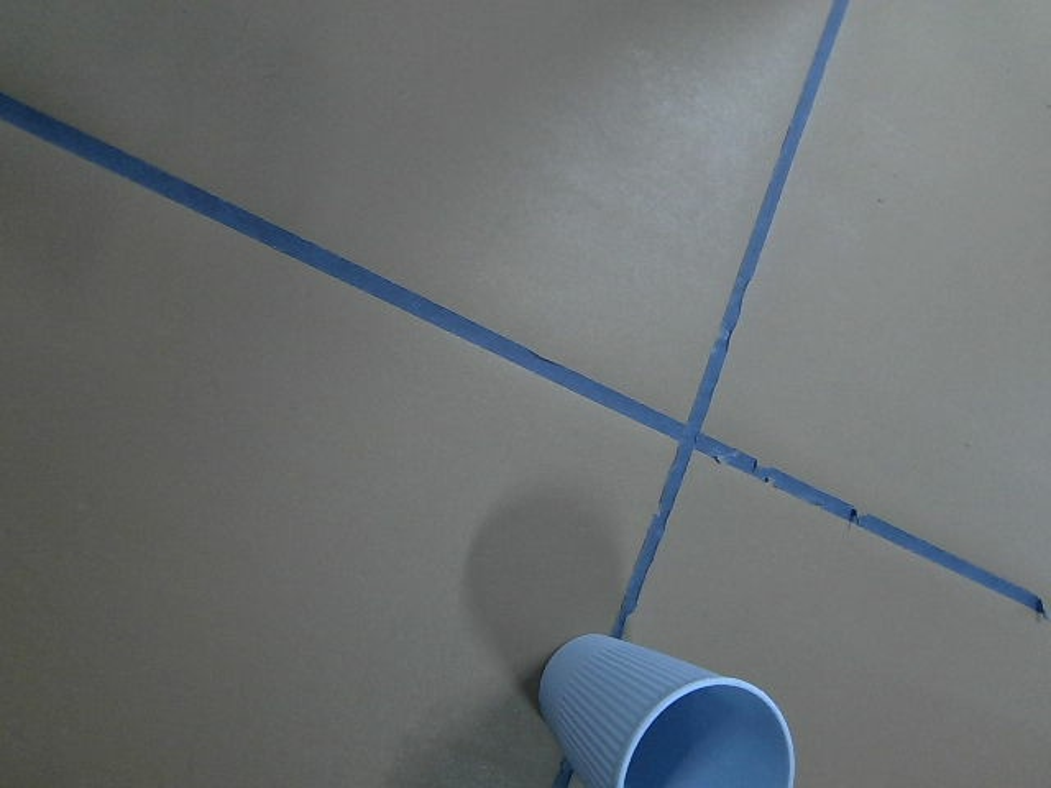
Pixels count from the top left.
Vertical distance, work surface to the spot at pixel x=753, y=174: 0 mm.
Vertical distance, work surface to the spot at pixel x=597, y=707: 68 mm.
